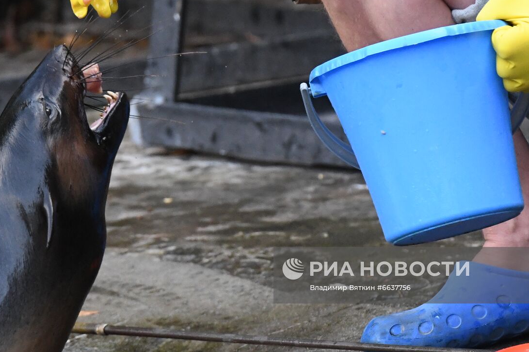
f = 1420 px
Can I get the width of the blue plastic bucket at (426,130)?
around 0.25 m
Give the true size of the bucket rim at (395,45) along its longest axis.
around 0.23 m
Need depth of the blue plastic bucket at (426,130) from the camera.
around 1.66 m
